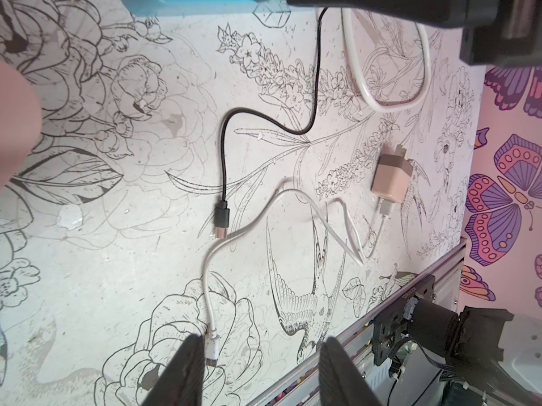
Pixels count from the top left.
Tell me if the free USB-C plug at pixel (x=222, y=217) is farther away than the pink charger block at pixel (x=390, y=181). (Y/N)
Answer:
N
